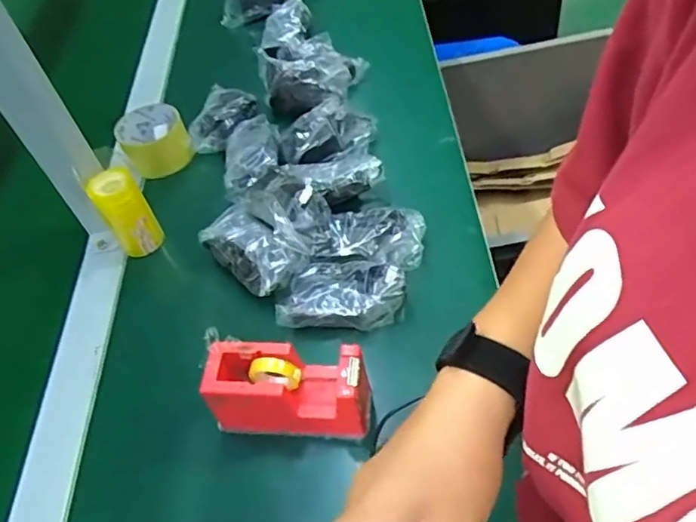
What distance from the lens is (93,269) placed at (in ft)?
2.257

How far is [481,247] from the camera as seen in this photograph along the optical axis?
61.0 centimetres

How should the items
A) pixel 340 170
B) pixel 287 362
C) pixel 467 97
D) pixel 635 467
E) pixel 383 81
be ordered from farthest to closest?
pixel 383 81 > pixel 467 97 > pixel 340 170 > pixel 287 362 > pixel 635 467

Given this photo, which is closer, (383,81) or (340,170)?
(340,170)

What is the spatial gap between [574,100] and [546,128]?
67mm

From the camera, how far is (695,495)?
17.3 cm

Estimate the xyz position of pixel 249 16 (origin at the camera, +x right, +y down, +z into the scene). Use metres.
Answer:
(-0.163, -0.406, 0.976)

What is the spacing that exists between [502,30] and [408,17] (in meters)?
0.482

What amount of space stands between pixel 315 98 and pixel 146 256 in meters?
0.297

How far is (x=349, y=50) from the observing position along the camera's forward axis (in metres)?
1.243

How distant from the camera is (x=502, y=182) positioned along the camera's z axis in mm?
1023

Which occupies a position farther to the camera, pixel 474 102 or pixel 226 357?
pixel 474 102

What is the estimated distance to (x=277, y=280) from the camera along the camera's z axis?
0.594 meters

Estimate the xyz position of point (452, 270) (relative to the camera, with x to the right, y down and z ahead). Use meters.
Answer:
(0.107, 0.010, 0.601)

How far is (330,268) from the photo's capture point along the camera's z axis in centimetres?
58.8

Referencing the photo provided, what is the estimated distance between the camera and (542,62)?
1011 mm

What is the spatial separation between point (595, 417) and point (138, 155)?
2.127 feet

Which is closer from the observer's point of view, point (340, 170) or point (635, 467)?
point (635, 467)

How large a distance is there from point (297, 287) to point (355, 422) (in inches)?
5.78

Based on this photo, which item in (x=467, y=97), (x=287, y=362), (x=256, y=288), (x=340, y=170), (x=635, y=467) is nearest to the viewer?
(x=635, y=467)

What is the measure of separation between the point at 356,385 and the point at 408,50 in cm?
107.8

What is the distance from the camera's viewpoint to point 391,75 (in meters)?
1.370

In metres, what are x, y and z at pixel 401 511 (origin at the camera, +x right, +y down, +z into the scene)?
(0.025, 0.116, 0.273)
